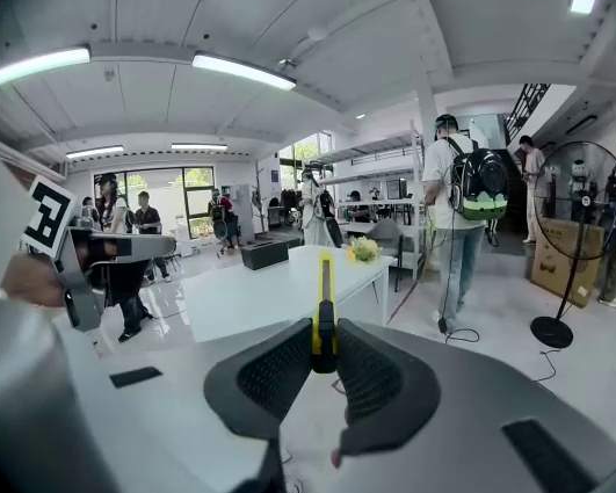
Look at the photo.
- Is the table at <260, 299> further away from the camera than point <364, 227>? Return a boolean.
- False
- how much further is point <305, 91> than point <466, 290> from the cam
Use a full sentence.
- Depth-wise, point <305, 91> exceeds point <466, 290> by 0.91 m.
- For this image, is point <204, 151> less than 2 m away from the camera? Return a boolean.
- False
- Let me know how far beyond point <211, 111> point <225, 136> sits along the viewing direction. Use a full sentence.
- The difference in camera distance, point <225, 136> minus point <211, 111>, is 0.80 m.
- So how far away from us is point <187, 341> in this picture? Use a full sentence.
- Measured from the camera, point <187, 341> is 1.41 m away.
- Next, the distance between point <305, 91> and the table at <260, 299>. Use a full sentence.
- Point <305, 91> and the table at <260, 299> sit about 2.95 m from each other.
